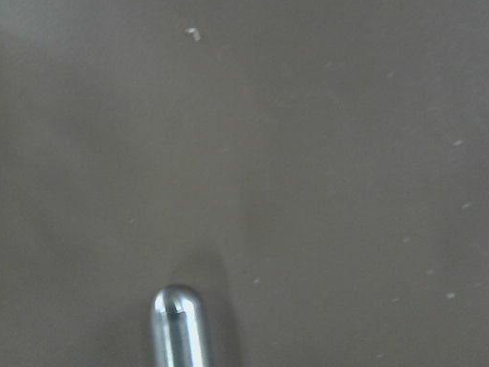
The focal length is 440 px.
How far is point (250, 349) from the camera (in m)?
0.19
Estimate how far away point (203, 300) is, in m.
0.20
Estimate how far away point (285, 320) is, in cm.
19.0
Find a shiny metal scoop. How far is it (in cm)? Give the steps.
Pixel: (179, 336)
Edge pixels: (152, 331), (205, 324)
Size in pixels = √((205 − 152)² + (331 − 324)²) = 53 px
True size ≈ 2.5 cm
Depth = focal length × true size / size in pixels = 440 × 2.5 / 53 = 20.8 cm
